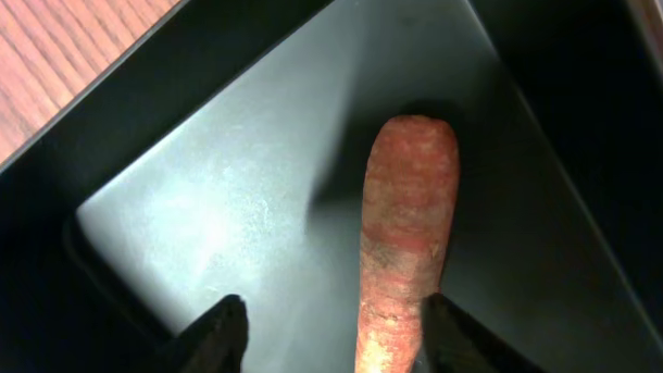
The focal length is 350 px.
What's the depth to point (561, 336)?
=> 13.1 centimeters
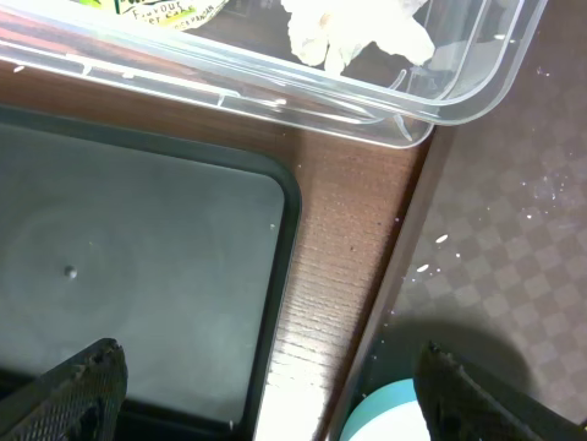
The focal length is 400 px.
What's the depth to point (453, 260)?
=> 23.6 centimeters
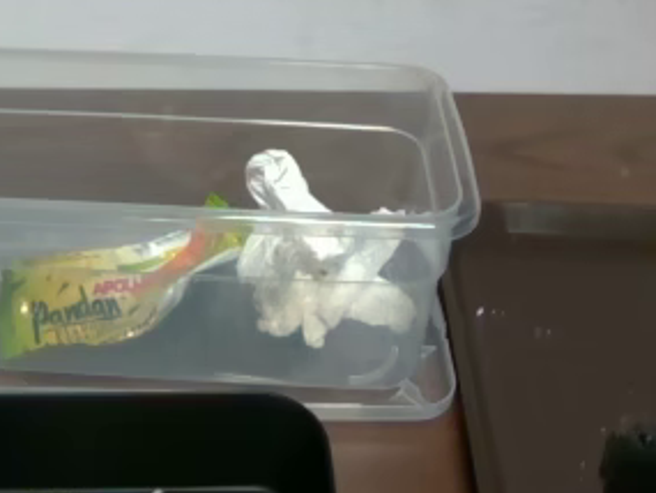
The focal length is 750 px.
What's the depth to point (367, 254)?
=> 27.6 centimeters
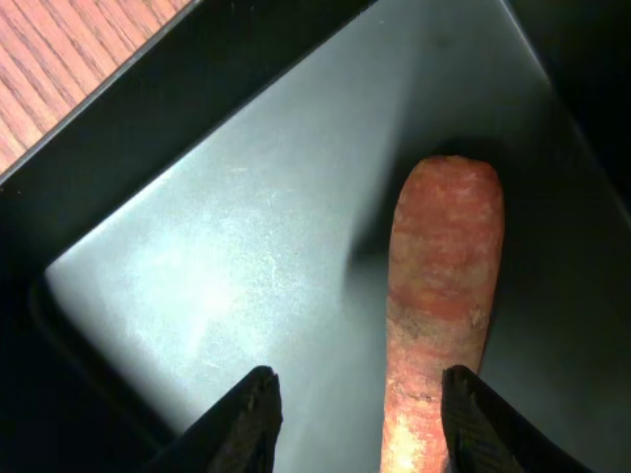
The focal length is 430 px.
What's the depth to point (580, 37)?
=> 8.7 centimeters
